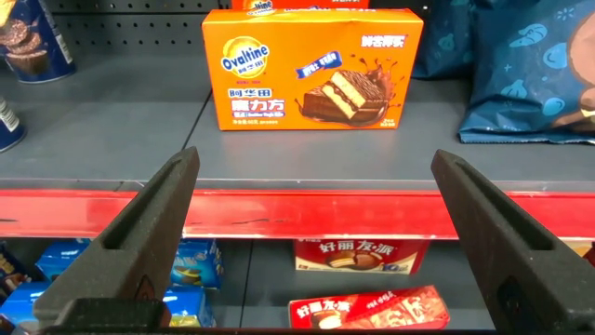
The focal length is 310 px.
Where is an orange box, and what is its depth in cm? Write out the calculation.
Position in the image: (311, 69)
Opposite edges: (210, 70), (412, 68)
Apparent span = √((412 − 210)² + (70 − 68)²) = 202 px
Actual span ≈ 18.1 cm
Depth = focal length × actual span ÷ apparent span = 310 × 18.1 ÷ 202 = 27.8 cm
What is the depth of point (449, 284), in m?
0.596
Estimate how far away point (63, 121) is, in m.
0.320
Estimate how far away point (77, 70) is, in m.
0.423
